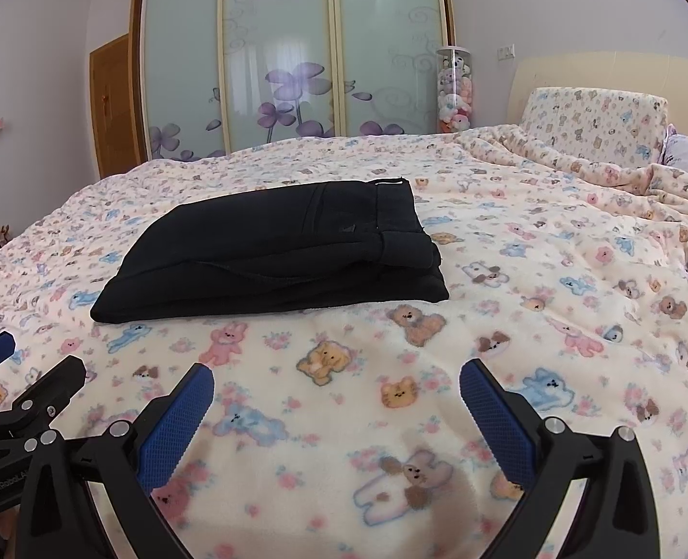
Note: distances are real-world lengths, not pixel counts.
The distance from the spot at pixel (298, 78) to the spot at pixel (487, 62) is 1.32 metres.
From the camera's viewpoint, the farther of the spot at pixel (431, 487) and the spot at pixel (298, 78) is the spot at pixel (298, 78).
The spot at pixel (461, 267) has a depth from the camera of 0.27 metres.
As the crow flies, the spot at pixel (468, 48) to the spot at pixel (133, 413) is 2.43 metres.
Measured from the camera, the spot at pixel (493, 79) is 1.37 metres away.
